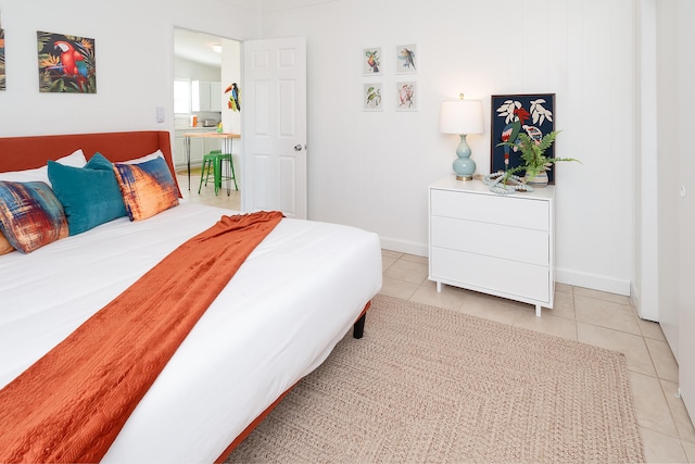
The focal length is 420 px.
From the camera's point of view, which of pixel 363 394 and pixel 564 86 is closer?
pixel 363 394

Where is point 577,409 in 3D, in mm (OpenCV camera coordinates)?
(997, 769, 1807)

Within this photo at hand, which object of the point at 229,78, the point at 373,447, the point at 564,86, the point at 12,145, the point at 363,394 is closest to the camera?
the point at 373,447

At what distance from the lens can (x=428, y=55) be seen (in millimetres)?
3586

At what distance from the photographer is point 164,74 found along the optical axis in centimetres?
352

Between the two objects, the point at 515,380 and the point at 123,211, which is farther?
the point at 123,211

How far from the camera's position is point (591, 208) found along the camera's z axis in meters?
3.06

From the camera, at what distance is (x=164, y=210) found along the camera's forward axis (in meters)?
2.79

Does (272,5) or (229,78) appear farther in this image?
(229,78)

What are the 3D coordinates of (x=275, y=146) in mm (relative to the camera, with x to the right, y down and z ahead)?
(-762, -905, 4391)

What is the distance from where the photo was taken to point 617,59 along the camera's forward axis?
283 centimetres

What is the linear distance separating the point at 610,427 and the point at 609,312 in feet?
4.20

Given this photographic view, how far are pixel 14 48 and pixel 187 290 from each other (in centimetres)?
231

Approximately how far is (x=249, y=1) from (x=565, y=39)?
309cm

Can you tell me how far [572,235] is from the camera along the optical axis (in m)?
3.17

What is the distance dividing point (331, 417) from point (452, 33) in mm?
3100

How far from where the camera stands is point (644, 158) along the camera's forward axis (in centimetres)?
250

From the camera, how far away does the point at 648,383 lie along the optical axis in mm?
1994

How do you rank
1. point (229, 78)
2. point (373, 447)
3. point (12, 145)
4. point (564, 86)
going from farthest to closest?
point (229, 78) → point (564, 86) → point (12, 145) → point (373, 447)

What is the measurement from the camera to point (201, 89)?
1002 centimetres

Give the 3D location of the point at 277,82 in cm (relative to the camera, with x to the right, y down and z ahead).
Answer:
(-72, -153, 425)

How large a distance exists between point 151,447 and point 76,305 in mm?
653

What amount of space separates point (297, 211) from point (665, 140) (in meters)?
3.08
